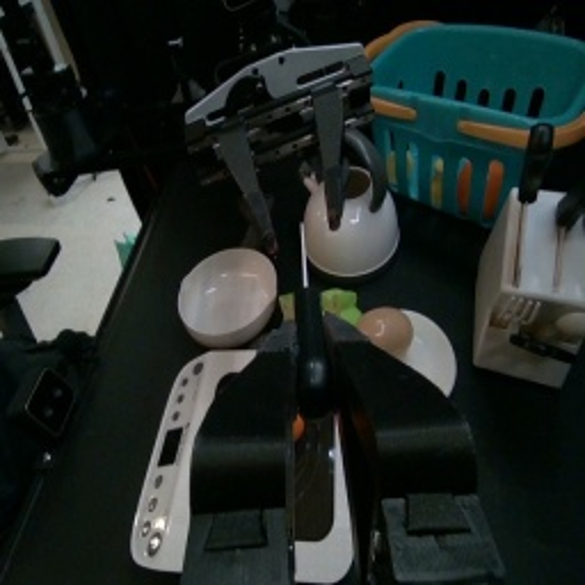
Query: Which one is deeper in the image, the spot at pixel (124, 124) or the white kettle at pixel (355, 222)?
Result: the spot at pixel (124, 124)
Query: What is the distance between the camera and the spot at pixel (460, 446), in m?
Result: roughly 0.073 metres
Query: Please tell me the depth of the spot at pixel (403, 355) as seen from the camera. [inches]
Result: roughly 13.2 inches
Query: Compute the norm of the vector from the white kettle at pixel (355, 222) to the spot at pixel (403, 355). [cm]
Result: roughly 12.1 centimetres
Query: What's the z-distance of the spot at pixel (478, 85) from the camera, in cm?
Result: roughly 47.9 centimetres
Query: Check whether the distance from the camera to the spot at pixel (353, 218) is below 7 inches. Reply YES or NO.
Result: NO
